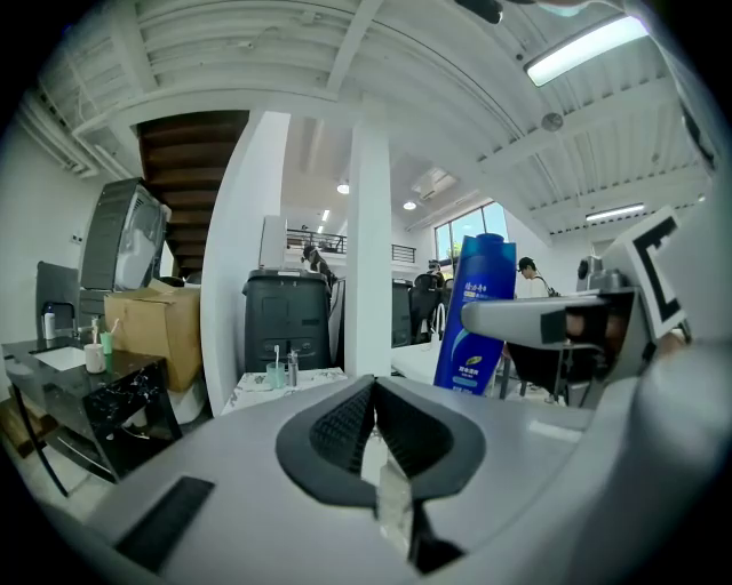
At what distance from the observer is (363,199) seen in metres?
0.92

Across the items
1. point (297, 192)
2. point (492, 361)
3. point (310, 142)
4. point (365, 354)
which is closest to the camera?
point (492, 361)

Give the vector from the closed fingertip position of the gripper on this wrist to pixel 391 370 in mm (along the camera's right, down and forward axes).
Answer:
(129, 412, 844)

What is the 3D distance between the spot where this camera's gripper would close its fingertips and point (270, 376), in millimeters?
726

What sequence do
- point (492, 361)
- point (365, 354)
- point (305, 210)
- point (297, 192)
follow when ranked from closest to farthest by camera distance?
point (492, 361) < point (365, 354) < point (297, 192) < point (305, 210)

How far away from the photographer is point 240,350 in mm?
1128

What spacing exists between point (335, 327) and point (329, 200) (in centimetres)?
540.5

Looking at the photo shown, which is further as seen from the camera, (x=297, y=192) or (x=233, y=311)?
(x=297, y=192)

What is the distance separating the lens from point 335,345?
1.43m

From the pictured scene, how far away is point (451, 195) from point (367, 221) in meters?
6.00

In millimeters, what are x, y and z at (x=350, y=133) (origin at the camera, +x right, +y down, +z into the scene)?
(-400, -3568, 3050)

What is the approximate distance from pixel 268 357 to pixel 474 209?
7.13 metres

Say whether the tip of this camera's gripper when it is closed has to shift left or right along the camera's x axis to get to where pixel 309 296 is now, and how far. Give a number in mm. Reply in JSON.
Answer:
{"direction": "left", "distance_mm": 392}

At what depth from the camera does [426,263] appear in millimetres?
6785

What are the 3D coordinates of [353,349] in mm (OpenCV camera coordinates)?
(-78, 311, 901)

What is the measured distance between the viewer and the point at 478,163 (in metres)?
1.62

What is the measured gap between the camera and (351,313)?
949 mm

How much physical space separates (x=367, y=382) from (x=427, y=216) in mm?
7073

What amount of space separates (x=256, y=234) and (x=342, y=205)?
4833 millimetres

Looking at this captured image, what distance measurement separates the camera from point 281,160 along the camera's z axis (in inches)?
89.38

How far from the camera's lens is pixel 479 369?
12.3 centimetres

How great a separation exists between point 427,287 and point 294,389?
5.117 ft

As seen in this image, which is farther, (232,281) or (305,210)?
(305,210)

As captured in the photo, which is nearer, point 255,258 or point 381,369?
point 381,369

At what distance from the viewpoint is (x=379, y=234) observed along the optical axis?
946 mm

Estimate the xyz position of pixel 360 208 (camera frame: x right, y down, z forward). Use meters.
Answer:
(-0.042, -0.467, 0.910)

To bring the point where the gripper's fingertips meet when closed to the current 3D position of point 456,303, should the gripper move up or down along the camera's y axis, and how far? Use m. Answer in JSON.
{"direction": "up", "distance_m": 0.043}
